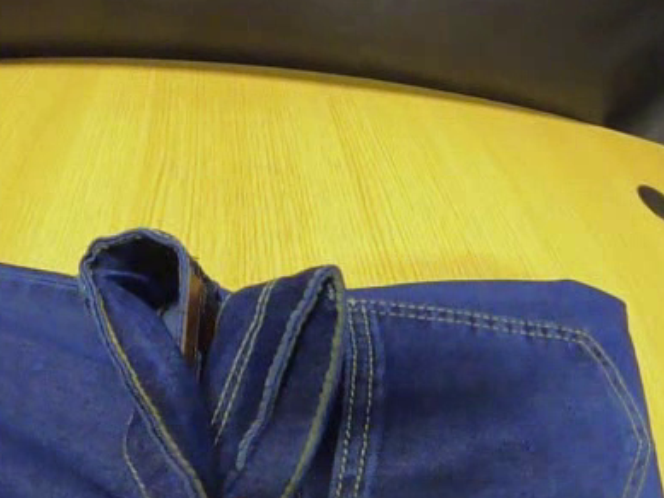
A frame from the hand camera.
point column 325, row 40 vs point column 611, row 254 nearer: Point column 611, row 254.
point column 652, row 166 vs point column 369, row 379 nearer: Point column 369, row 379.
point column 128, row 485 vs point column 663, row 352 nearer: Point column 128, row 485.
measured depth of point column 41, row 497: 13.4 cm.
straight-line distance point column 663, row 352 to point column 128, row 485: 32.7 cm.
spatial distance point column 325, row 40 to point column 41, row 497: 43.0 cm.
